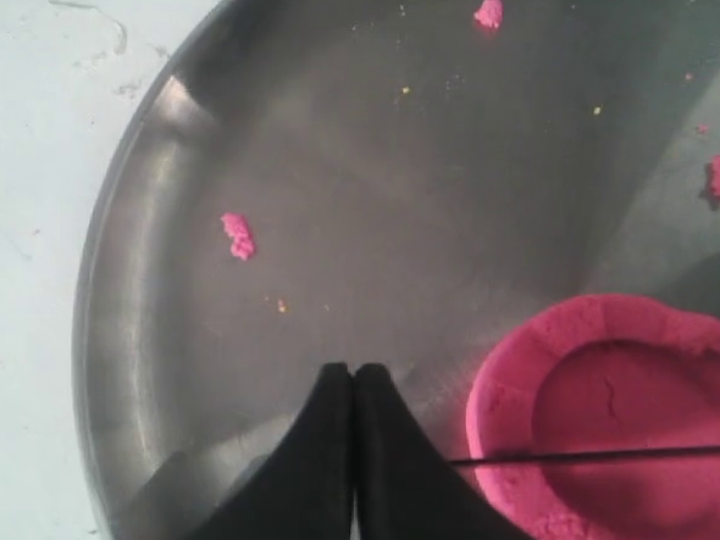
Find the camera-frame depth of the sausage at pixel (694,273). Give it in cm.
I can't tell, because I don't see any sausage.
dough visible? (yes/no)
Yes
